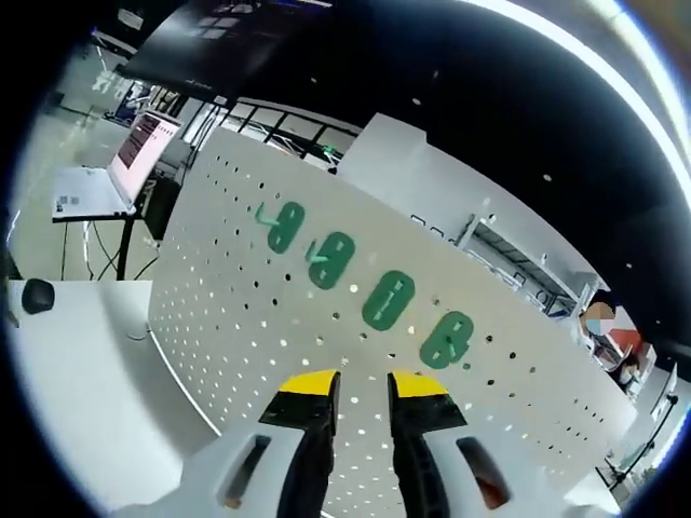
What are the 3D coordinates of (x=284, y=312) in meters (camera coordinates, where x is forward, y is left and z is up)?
(0.182, 0.063, -0.040)

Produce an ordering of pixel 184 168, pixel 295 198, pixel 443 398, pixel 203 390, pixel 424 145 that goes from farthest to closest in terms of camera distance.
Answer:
pixel 424 145
pixel 184 168
pixel 203 390
pixel 295 198
pixel 443 398

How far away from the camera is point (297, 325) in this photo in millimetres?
178

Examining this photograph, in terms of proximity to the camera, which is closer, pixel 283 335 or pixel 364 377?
pixel 364 377

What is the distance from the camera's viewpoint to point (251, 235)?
0.639 feet

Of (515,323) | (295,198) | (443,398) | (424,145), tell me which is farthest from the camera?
(424,145)

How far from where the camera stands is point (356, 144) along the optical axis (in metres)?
2.639

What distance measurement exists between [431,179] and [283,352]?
2.761 metres

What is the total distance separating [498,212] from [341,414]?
2851 millimetres

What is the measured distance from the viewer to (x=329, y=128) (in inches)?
135.83

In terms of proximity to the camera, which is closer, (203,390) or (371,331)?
(371,331)

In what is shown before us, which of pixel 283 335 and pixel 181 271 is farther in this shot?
pixel 181 271

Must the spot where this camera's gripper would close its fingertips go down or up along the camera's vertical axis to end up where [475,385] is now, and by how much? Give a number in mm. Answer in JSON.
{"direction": "down", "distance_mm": 35}

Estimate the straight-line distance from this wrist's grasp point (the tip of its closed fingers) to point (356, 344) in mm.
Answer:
38

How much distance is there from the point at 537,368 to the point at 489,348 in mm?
51

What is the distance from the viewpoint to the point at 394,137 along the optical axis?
2.559 meters

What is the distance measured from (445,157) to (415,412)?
2.993 m

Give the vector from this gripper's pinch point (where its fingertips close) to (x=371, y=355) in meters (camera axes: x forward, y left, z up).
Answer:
(0.032, 0.002, -0.012)

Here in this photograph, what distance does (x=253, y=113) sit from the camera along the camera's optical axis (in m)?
3.636

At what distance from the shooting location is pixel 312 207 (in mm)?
176

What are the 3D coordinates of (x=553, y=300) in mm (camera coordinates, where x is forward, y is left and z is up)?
(2046, -2403, -443)

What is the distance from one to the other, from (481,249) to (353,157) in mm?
1901

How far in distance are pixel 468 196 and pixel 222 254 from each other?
2.776 metres

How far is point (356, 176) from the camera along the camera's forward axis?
8.704 feet

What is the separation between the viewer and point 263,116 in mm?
3626

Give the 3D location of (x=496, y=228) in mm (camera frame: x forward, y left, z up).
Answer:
(1855, -1285, 345)

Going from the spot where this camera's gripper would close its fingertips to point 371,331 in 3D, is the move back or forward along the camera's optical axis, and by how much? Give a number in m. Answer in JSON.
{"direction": "forward", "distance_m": 0.033}
